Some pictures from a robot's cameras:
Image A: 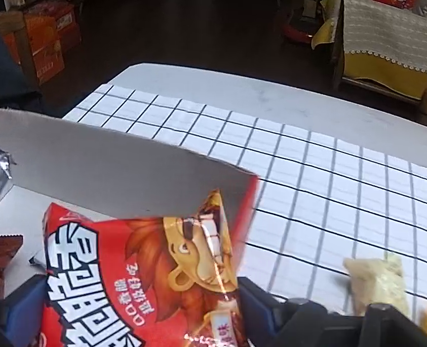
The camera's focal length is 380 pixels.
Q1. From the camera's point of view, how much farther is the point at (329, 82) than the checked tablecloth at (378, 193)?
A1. The point at (329, 82) is 164.5 centimetres farther back.

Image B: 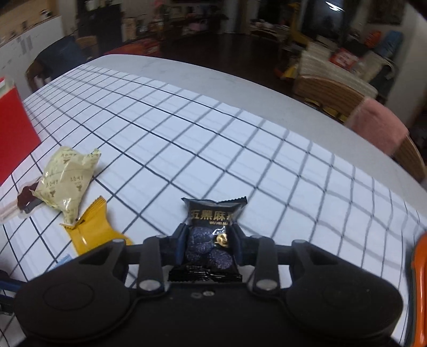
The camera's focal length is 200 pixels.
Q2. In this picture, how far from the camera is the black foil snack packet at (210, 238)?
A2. Around 12.8 centimetres.

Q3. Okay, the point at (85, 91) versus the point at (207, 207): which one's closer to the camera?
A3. The point at (207, 207) is closer.

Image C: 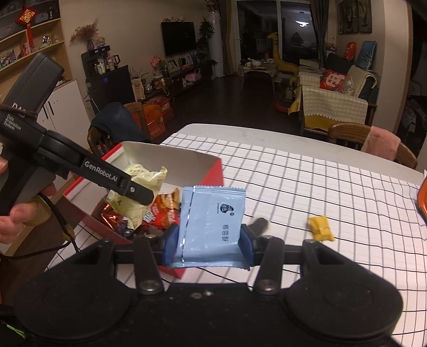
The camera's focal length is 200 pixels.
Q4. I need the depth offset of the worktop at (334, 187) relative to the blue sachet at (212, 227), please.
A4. by 29.8 centimetres

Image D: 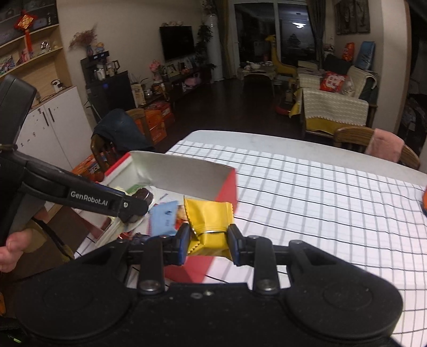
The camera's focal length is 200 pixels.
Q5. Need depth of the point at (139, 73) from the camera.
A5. Its depth is about 260.1 centimetres.

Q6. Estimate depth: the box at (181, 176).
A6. The camera is 44.1 centimetres from the box at (181, 176).

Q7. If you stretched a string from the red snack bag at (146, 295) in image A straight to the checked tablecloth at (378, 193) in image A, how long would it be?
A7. Somewhere around 38.3 centimetres.

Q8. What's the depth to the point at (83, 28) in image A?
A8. The depth is 257.8 centimetres.

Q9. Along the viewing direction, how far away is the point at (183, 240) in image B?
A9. It's 11.7 centimetres away.

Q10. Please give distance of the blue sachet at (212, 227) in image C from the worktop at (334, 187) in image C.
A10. ~42.8 centimetres

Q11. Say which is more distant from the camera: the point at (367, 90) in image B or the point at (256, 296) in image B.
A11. The point at (367, 90) in image B is the farther one.

